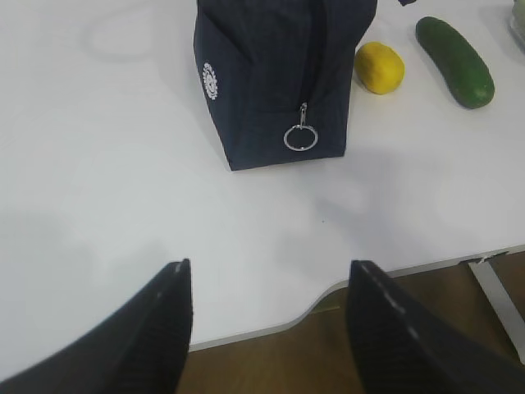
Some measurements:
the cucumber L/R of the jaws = right
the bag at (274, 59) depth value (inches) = 11.3
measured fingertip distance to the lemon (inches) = 14.6
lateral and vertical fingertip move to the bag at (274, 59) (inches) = 0.2 right, 2.2 up
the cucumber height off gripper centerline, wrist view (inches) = 1.1 up
